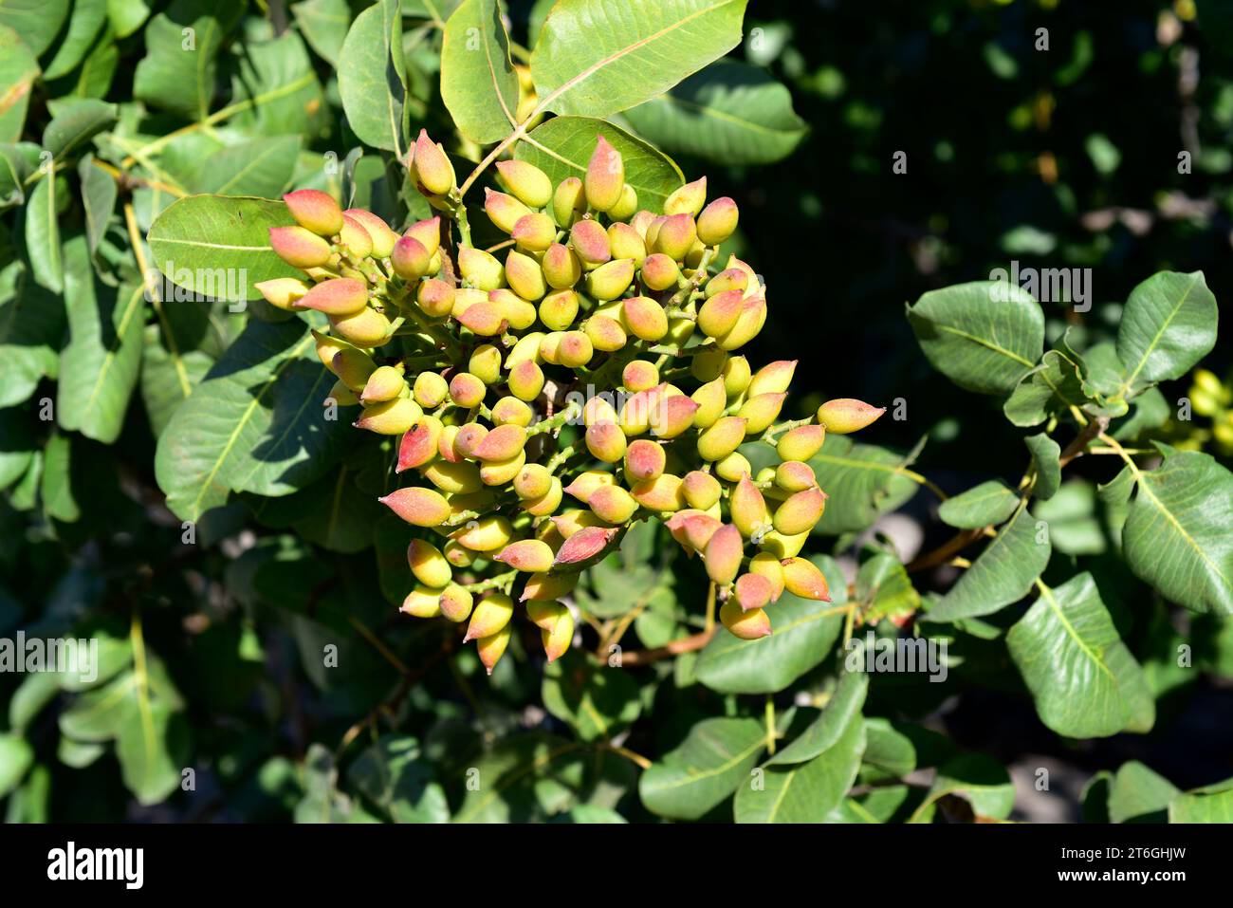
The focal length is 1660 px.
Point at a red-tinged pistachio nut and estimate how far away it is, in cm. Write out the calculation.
Position in the image: (604, 176)
Opposite edges: (602, 210), (605, 139)
Apparent span = √((605 - 602)² + (210 - 139)²) = 71 px
Physical span ≈ 2.0 cm
Depth = focal length · physical span / apparent span = 1660 · 2.0 / 71 = 46.8 cm
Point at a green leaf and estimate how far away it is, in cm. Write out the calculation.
Position in the image: (98, 349)
Opposite edges: (82, 236), (98, 440)
Apparent span = √((98 - 82)² + (440 - 236)²) = 205 px
Physical span ≈ 7.3 cm
Depth = focal length · physical span / apparent span = 1660 · 7.3 / 205 = 59.1 cm
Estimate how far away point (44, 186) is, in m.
0.56
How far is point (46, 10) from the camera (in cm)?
59.1
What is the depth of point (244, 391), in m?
0.54
